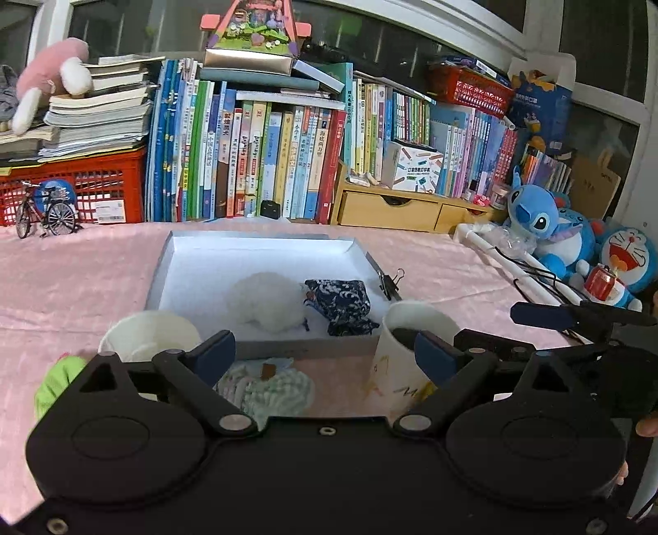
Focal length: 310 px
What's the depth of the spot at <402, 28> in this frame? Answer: Around 0.637 m.
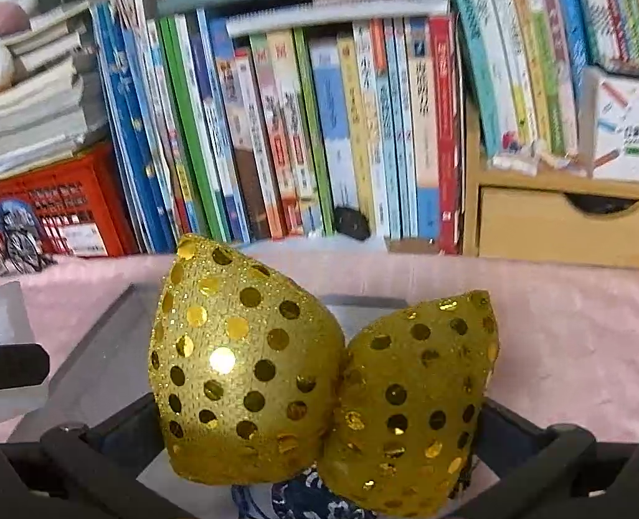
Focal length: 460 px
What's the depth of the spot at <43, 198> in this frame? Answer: Around 0.495 m.
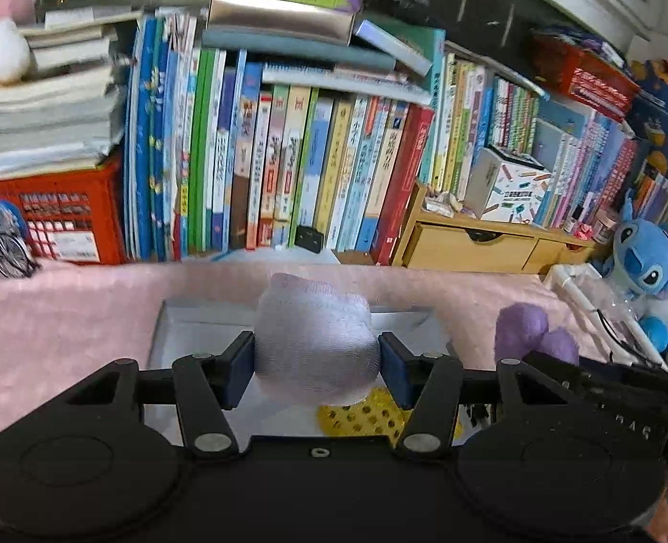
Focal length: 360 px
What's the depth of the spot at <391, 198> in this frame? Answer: Around 0.468 m.
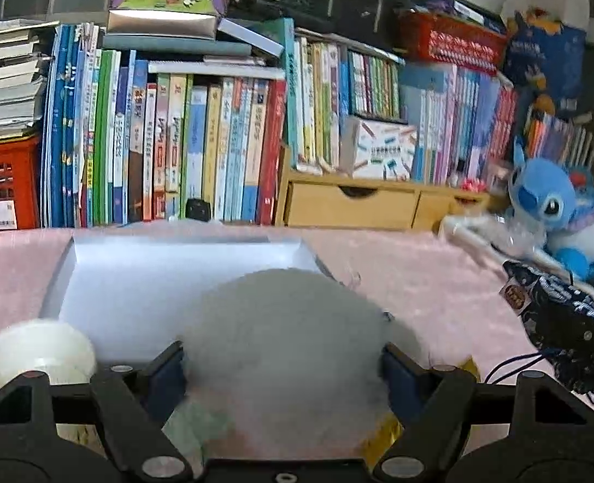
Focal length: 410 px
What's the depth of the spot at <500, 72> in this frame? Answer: Around 0.728 m.
